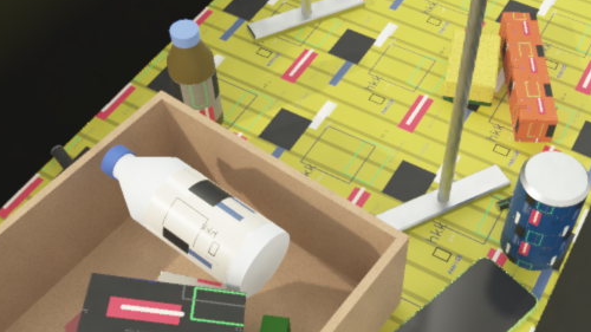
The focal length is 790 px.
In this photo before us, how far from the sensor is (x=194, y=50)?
849 mm

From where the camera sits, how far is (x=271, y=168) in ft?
2.481

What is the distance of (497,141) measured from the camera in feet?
2.993

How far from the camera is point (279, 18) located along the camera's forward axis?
3.414 feet

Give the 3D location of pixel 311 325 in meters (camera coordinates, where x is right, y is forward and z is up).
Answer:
(0.016, 0.772, -0.156)

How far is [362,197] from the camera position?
869 mm

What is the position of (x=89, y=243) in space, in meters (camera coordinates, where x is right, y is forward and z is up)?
(-0.211, 0.827, -0.080)

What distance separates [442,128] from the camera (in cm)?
92.8

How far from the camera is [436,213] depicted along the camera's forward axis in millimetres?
838

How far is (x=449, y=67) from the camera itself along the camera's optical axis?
3.083ft

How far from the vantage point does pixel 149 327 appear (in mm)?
591

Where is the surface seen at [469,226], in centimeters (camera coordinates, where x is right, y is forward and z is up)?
(18.7, 84.0, -6.5)
